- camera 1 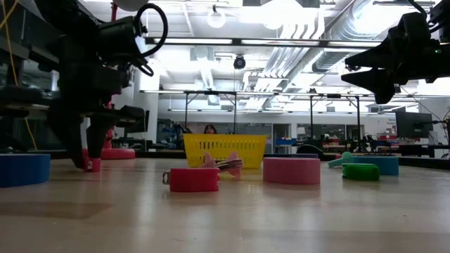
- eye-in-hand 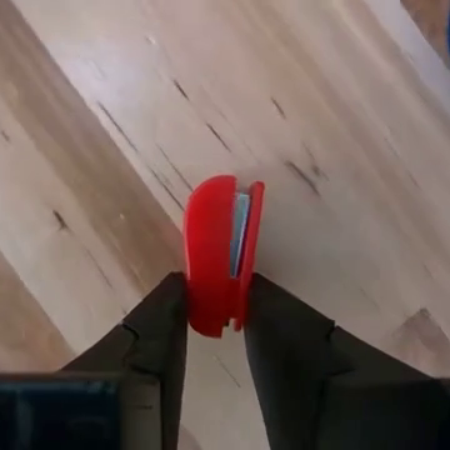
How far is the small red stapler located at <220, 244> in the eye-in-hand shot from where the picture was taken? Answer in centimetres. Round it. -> 10 centimetres.
